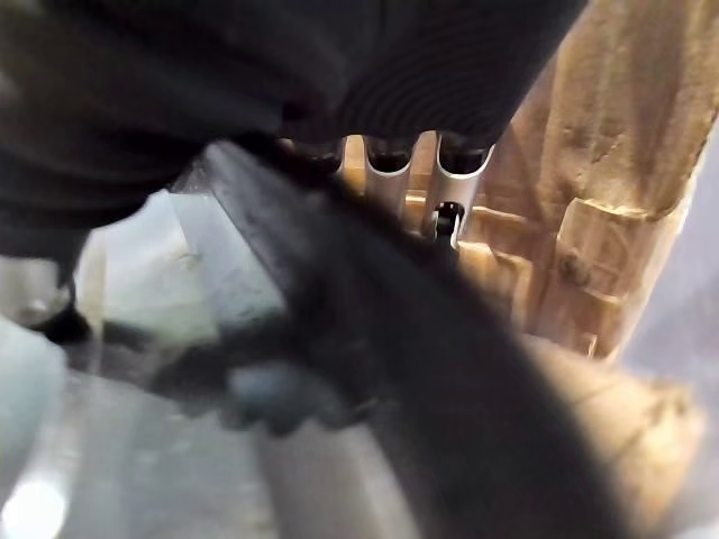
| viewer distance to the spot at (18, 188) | 0.07 m |
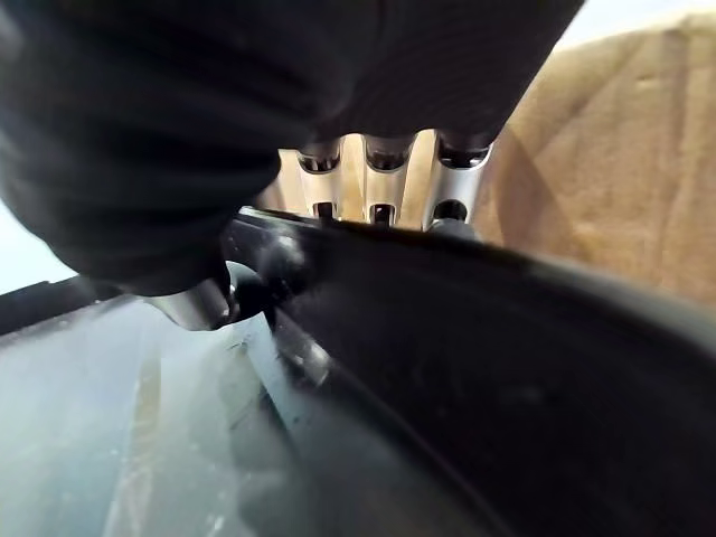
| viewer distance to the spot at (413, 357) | 0.08 m |
